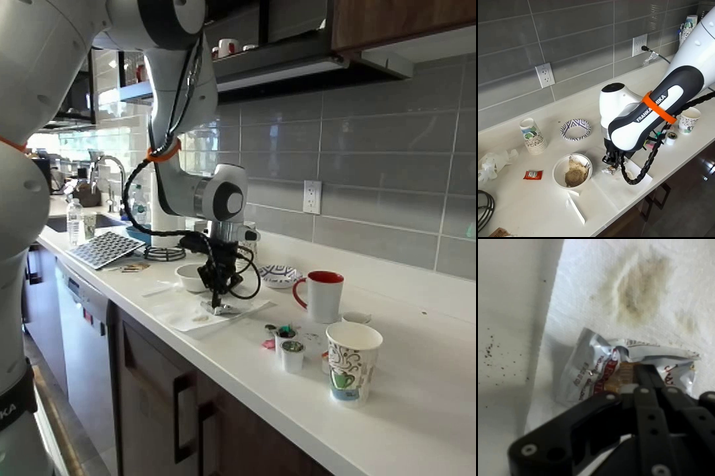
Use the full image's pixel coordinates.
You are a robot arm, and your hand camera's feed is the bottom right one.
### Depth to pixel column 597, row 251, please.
15.6 cm

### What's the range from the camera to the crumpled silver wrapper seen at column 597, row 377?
17.4 cm

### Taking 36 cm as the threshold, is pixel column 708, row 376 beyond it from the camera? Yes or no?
no

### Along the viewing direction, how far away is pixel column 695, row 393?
19.1 cm

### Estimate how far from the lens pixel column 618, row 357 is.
17.3 cm

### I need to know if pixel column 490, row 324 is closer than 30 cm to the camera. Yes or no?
yes

